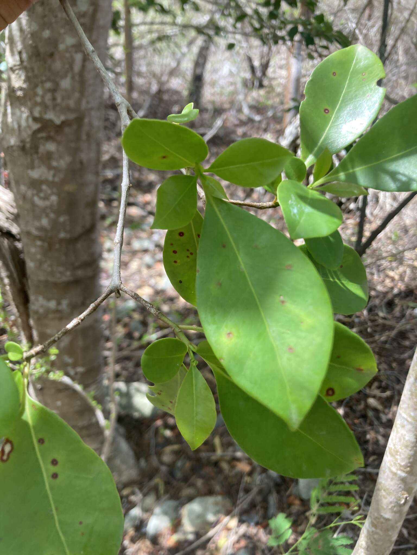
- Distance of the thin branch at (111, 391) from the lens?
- The thin branch at (111, 391) sits 489 millimeters from the camera.
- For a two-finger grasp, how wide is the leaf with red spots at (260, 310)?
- The leaf with red spots at (260, 310) is roughly 49 millimeters across.
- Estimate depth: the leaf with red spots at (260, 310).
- The camera sees the leaf with red spots at (260, 310) at a depth of 204 millimeters.
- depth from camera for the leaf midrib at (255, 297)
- The leaf midrib at (255, 297) lies at roughly 206 millimeters from the camera.
